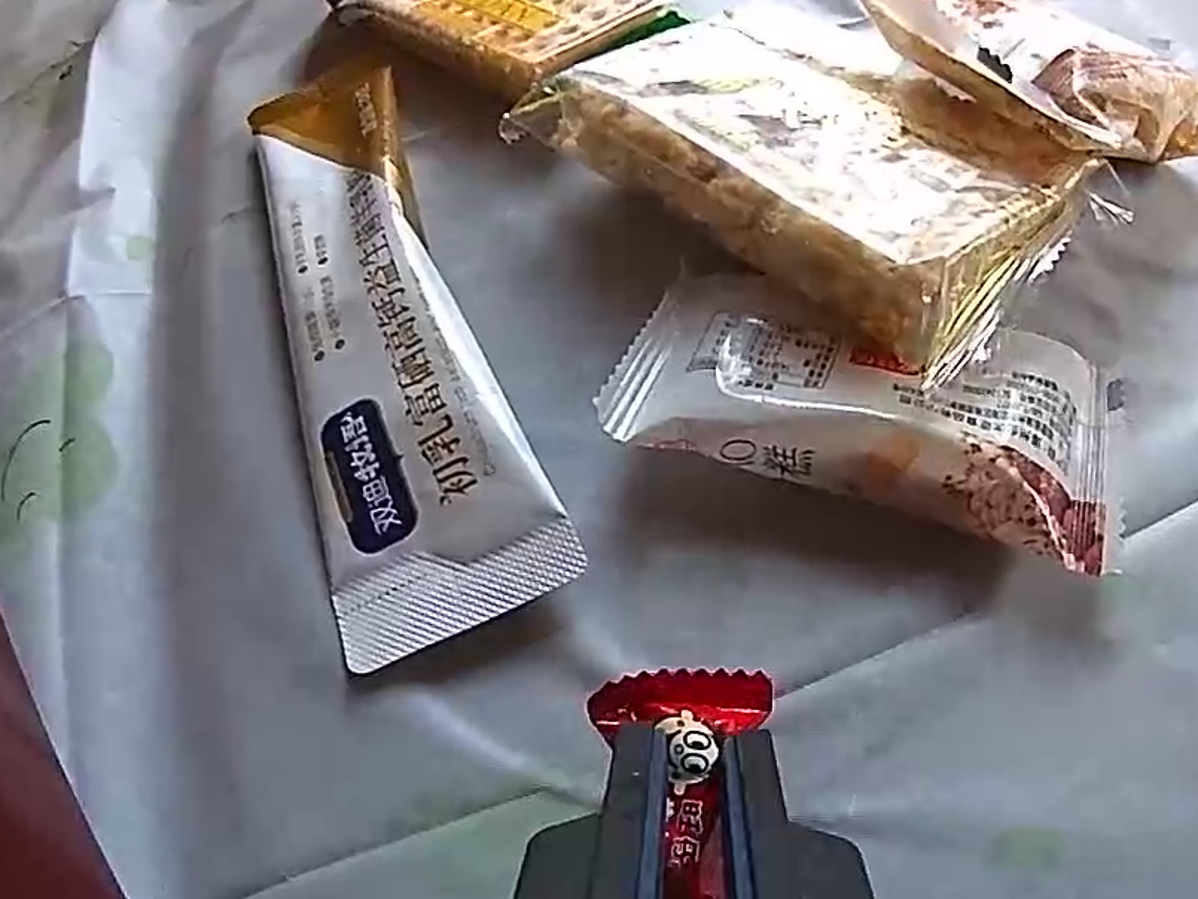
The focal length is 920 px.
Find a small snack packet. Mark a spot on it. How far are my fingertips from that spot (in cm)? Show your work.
Where the fingertips would meet: at (682, 751), depth ≈ 13.1 cm
Small snack packet: at (737, 377), depth ≈ 15.5 cm
Forward = object depth − fingertip depth = 15.5 − 13.1 = 2.4 cm
Right of the fingertips ≈ 0.9 cm
Down from the fingertips ≈ -5.8 cm
Distance = √(forward² + right² + down²) = √(2.4² + 0.9² + (-5.8)²) = 6.3 cm
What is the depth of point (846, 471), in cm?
15.1
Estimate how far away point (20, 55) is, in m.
0.297
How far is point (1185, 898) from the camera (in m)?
0.119
